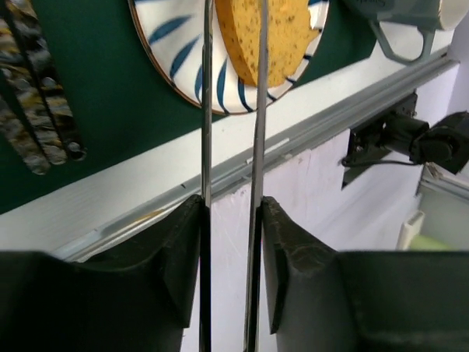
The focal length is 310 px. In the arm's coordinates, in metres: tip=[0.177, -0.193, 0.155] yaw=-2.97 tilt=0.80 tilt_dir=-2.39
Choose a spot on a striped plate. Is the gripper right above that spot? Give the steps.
Striped plate: at (167, 48)
Spot straight below the gripper: (126, 128)
Gap right in the image ≈ 0.037 m
Gap up in the image ≈ 0.057 m
Image right, in the arm's axes = (cos(yaw), sin(yaw)) = (cos(-2.97), sin(-2.97)) = (-0.985, -0.171)
Image up, in the arm's axes = (-sin(yaw), cos(yaw)) = (0.171, -0.985)
Move = gap right × image right + gap up × image up = 0.037 × (-0.985, -0.171) + 0.057 × (0.171, -0.985) = (-0.027, -0.062) m
Target = tip + move = (0.177, -0.193) + (-0.027, -0.062) = (0.150, -0.255) m
Length of the move = √((-0.027)² + (-0.062)²) = 0.068 m
Lined up (within 0.02 m)? 0.068 ≥ 0.02, so no
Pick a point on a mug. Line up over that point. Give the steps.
Mug: at (397, 5)
Spot straight below the gripper: (126, 128)
Gap right in the image ≈ 0.241 m
Gap up in the image ≈ 0.087 m
Image right, in the arm's axes = (cos(yaw), sin(yaw)) = (cos(-2.97), sin(-2.97)) = (-0.985, -0.171)
Image up, in the arm's axes = (-sin(yaw), cos(yaw)) = (0.171, -0.985)
Move = gap right × image right + gap up × image up = 0.241 × (-0.985, -0.171) + 0.087 × (0.171, -0.985) = (-0.223, -0.127) m
Target = tip + move = (0.177, -0.193) + (-0.223, -0.127) = (-0.046, -0.320) m
Length of the move = √((-0.223)² + (-0.127)²) = 0.257 m
Lined up before moving (within 0.02 m)? 0.257 ≥ 0.02, so no
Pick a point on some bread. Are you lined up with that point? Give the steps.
Bread: at (272, 17)
Spot straight below the gripper: (126, 128)
Gap right in the image ≈ 0.122 m
Gap up in the image ≈ 0.077 m
Image right, in the arm's axes = (cos(yaw), sin(yaw)) = (cos(-2.97), sin(-2.97)) = (-0.985, -0.171)
Image up, in the arm's axes = (-sin(yaw), cos(yaw)) = (0.171, -0.985)
Move = gap right × image right + gap up × image up = 0.122 × (-0.985, -0.171) + 0.077 × (0.171, -0.985) = (-0.107, -0.097) m
Target = tip + move = (0.177, -0.193) + (-0.107, -0.097) = (0.070, -0.290) m
Length of the move = √((-0.107)² + (-0.097)²) = 0.144 m
Lined up (within 0.02 m)? 0.144 ≥ 0.02, so no
